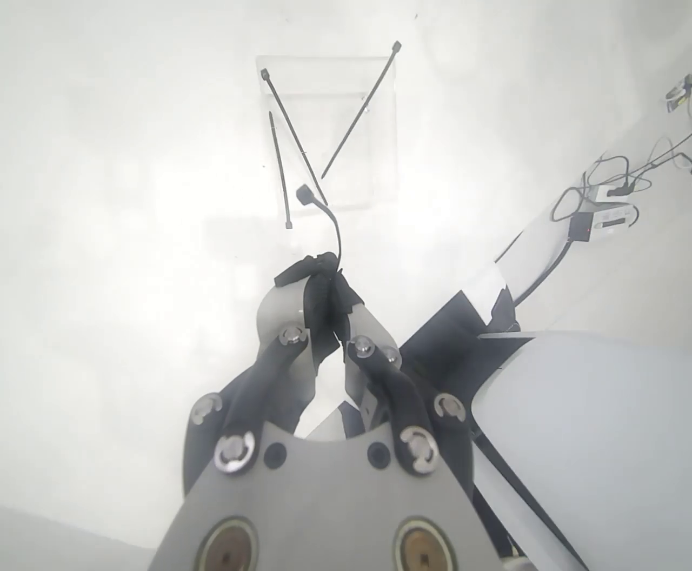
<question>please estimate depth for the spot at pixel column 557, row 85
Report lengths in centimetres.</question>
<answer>Approximately 24.0 centimetres.</answer>
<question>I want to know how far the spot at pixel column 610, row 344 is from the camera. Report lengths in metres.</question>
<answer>Approximately 0.235 metres.</answer>
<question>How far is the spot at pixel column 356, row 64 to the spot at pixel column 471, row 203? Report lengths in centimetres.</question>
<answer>Approximately 16.7 centimetres.</answer>
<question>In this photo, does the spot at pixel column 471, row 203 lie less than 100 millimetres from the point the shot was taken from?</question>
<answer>No.</answer>
